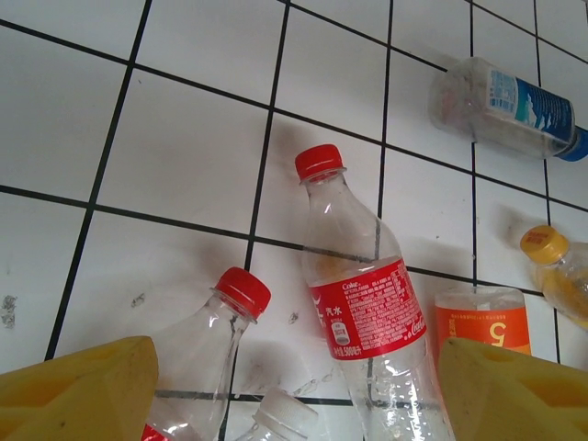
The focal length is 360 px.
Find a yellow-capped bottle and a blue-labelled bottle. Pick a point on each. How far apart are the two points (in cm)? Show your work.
Yellow-capped bottle: at (554, 265), depth ~ 29.8 cm
Blue-labelled bottle: at (510, 106), depth ~ 29.4 cm
Difference in the image plane ~ 13.6 cm
Depth difference = 29.8 - 29.4 = 0.4 cm
Total distance = sqrt(difference in the image plane**2 + depth difference**2) = sqrt(13.6**2 + 0.4**2) = 13.6 cm
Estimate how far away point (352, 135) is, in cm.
29.4
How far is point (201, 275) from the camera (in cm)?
23.0
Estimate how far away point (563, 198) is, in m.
0.377
